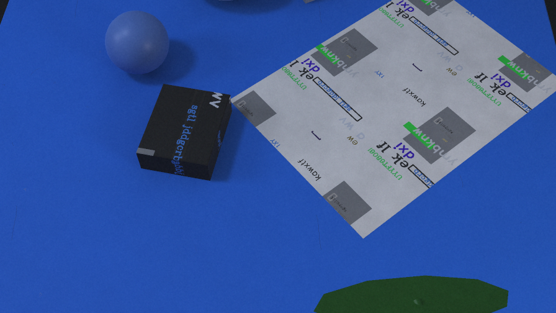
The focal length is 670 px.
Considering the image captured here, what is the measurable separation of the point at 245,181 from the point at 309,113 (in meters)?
0.106

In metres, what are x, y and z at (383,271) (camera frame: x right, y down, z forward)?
(0.095, 0.103, 0.605)

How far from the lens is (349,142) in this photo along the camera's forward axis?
0.683 metres

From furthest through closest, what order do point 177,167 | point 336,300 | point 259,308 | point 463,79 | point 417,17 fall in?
point 417,17 → point 463,79 → point 177,167 → point 259,308 → point 336,300

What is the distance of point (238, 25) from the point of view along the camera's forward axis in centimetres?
77.4

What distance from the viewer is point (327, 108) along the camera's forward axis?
0.706 metres

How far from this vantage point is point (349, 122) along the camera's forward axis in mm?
696

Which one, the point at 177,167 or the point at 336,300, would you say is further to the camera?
the point at 177,167

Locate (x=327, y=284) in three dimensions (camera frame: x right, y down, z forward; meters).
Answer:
(0.045, 0.114, 0.598)

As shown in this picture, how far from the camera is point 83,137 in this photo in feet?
2.257

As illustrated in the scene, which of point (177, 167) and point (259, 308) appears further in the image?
point (177, 167)

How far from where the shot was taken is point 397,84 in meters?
0.725

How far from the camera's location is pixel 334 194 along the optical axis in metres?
0.649

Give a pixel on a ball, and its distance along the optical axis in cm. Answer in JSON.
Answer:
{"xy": [136, 42], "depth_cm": 68.2}

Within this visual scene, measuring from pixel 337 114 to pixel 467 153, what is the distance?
0.138 meters

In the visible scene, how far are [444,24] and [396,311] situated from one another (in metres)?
0.584

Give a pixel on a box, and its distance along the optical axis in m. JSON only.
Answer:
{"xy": [185, 131], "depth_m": 0.655}

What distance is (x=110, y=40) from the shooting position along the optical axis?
27.16 inches

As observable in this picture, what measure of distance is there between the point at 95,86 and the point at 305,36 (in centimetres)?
24.0
